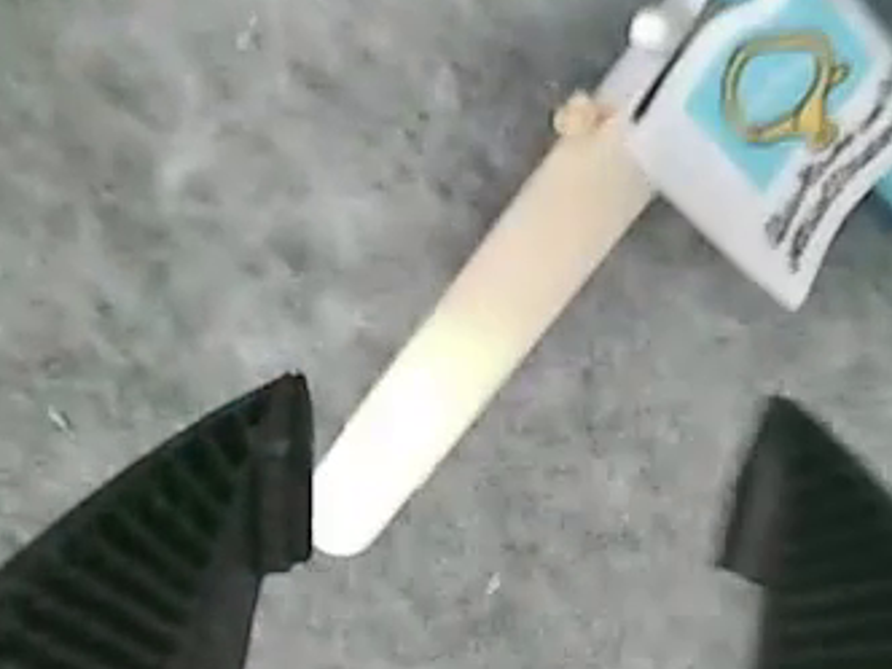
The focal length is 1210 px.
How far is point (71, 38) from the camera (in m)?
0.14
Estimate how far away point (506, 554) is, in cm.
16.5
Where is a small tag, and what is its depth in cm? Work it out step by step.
Location: (788, 106)
Endpoints: (703, 231), (864, 3)
Size in the image = sqrt((864 - 703)^2 + (231 - 3)^2) = 279 px
Real size ≈ 2.8 cm
Distance = focal length * real size / size in the image = 1210 * 2.8 / 279 = 12.1 cm
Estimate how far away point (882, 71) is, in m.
0.13
